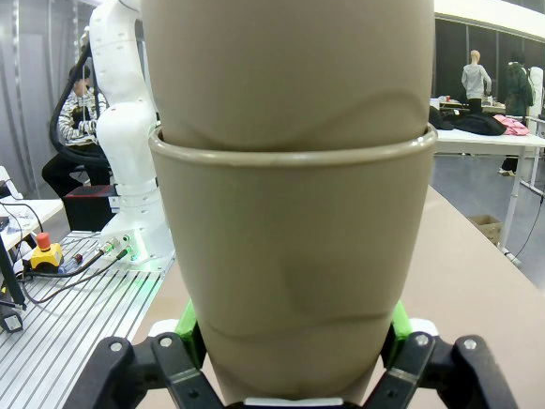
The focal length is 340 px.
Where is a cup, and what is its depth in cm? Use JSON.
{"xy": [294, 242], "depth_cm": 7.1}
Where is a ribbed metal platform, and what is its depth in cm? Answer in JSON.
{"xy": [27, 369], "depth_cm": 45.1}
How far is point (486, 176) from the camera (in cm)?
395.9
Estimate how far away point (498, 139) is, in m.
1.61
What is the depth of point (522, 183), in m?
3.61
